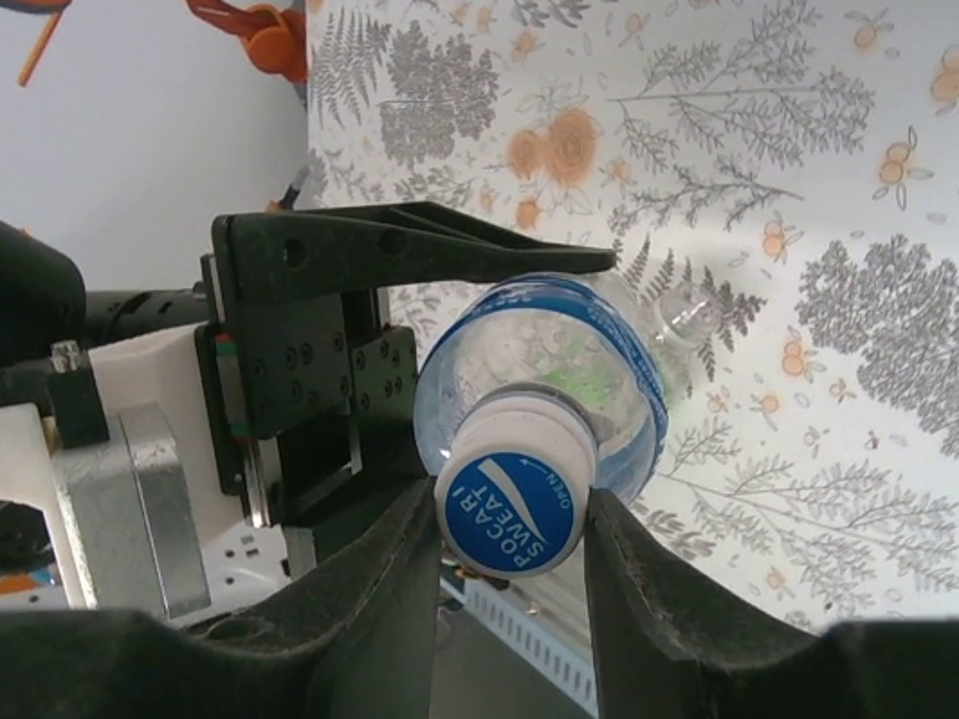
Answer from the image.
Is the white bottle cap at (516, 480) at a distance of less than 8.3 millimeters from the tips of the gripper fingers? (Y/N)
N
